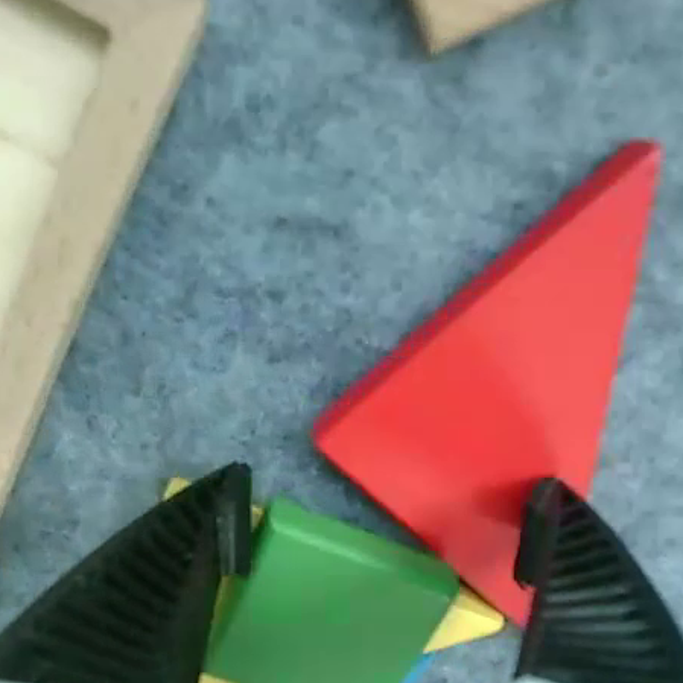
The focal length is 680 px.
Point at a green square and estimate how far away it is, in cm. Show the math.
Location: (335, 610)
Edge pixels: (234, 582), (421, 652)
Span in the image = sqrt((421 - 234)^2 + (652 - 582)^2) = 200 px
Real span ≈ 3.5 cm
Depth = focal length * real span / span in the image = 680 * 3.5 / 200 = 11.9 cm
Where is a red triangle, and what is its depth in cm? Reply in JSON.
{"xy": [487, 402], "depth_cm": 10.9}
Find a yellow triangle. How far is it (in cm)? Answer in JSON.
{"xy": [470, 618], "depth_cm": 12.5}
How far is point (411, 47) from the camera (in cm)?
9.9
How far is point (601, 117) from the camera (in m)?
0.102
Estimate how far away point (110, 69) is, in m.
0.093
